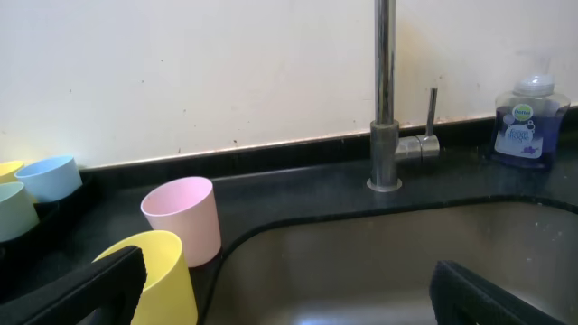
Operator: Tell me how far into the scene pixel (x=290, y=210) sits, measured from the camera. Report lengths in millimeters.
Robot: 417 mm
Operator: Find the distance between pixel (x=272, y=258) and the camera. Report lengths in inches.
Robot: 15.9 in
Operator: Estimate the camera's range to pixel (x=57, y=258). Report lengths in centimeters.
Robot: 39.2 cm
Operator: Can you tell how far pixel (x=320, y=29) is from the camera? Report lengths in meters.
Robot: 0.443 m
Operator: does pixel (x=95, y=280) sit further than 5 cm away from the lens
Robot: yes
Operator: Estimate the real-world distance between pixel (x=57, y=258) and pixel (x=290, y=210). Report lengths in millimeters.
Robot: 319 mm
